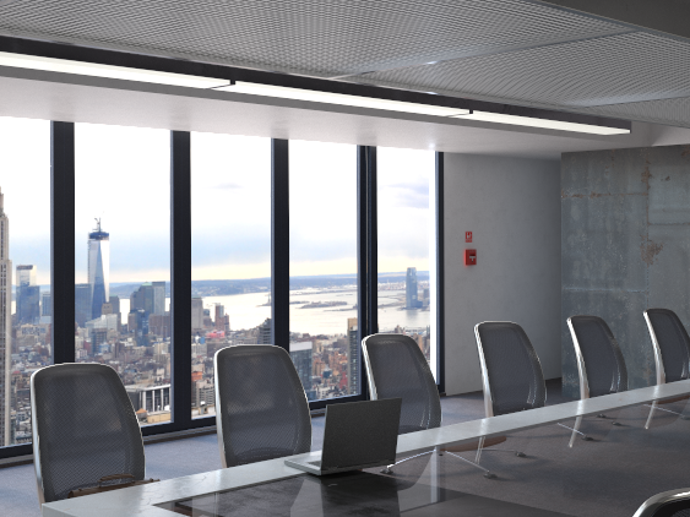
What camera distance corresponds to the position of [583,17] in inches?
128

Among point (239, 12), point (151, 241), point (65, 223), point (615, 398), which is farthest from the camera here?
point (151, 241)

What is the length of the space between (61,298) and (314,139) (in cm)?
274

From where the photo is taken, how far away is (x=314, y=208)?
1021 centimetres

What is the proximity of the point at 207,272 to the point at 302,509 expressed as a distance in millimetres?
5708

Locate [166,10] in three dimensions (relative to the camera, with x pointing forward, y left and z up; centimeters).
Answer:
(303, 51, 70)

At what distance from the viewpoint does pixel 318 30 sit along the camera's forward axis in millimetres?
3366

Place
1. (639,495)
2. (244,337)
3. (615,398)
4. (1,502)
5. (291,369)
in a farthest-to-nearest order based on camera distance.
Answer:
1. (244,337)
2. (1,502)
3. (615,398)
4. (291,369)
5. (639,495)

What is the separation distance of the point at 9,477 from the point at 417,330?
4.92 metres

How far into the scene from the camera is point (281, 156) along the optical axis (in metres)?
9.88

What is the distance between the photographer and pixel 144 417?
8.81 meters

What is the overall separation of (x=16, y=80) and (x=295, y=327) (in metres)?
4.71

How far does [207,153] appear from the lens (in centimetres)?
926

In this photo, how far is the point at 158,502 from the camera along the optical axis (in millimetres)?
3752

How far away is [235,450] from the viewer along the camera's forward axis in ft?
15.9

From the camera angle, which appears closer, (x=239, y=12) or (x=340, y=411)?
(x=239, y=12)

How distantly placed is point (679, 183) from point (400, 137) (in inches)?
114

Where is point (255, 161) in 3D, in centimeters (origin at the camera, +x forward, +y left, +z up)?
(966, 80, 87)

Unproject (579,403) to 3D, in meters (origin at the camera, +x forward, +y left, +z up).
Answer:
(6.09, -1.28, -0.79)

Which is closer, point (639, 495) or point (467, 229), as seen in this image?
point (639, 495)

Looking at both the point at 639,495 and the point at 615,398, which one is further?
the point at 615,398

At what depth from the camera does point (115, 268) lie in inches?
338

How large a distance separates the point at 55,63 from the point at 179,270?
14.4ft
